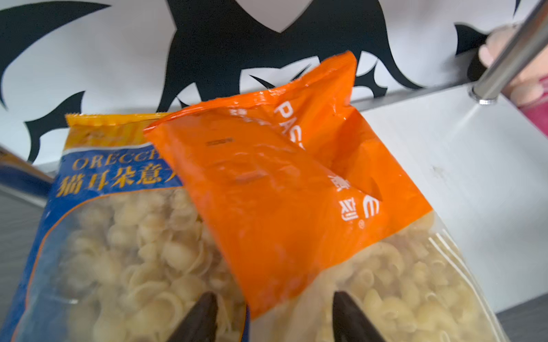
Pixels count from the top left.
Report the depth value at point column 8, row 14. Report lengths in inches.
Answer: 8.4 inches
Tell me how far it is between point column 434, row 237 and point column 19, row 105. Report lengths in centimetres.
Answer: 44.8 centimetres
